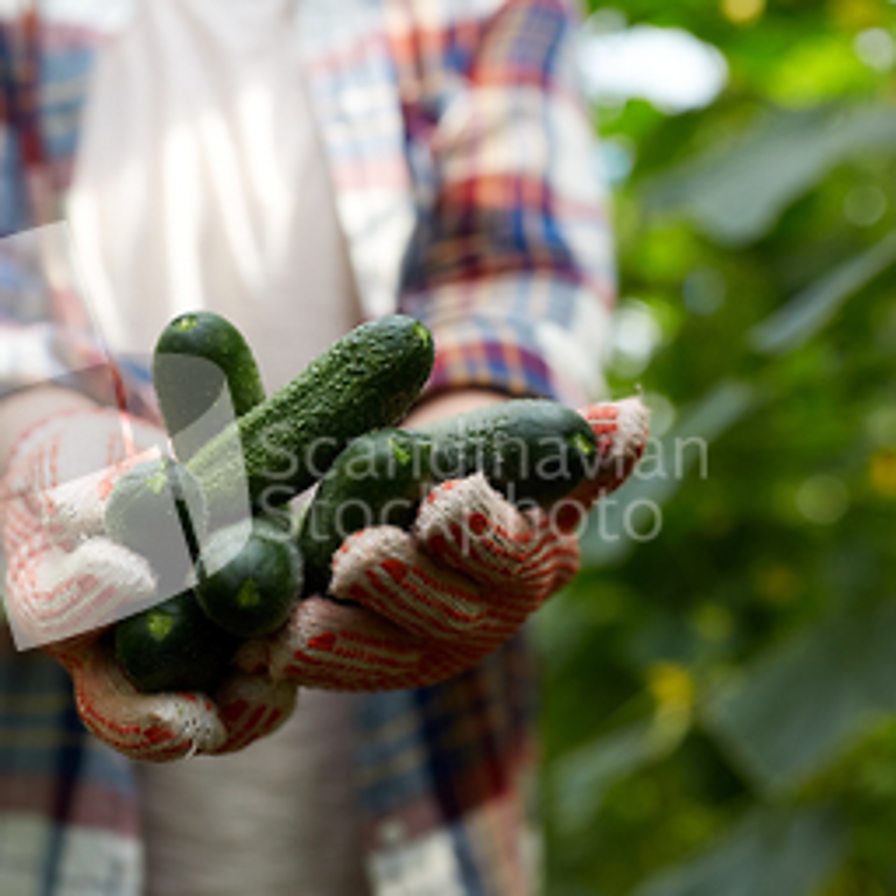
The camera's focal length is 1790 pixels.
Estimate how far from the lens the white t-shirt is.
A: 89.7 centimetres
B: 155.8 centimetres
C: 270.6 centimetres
A: 89.7 centimetres

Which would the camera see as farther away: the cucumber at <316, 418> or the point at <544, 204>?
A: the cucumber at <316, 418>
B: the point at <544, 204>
B: the point at <544, 204>

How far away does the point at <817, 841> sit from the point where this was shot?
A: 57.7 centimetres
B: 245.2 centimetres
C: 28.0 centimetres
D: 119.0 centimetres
D: 119.0 centimetres

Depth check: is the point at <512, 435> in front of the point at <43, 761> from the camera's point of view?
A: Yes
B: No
A: Yes

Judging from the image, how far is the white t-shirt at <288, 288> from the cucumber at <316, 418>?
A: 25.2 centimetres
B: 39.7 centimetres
A: 25.2 centimetres

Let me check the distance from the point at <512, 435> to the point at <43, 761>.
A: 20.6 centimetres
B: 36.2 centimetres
B: 36.2 centimetres

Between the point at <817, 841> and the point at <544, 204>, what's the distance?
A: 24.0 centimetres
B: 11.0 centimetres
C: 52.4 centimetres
C: 52.4 centimetres

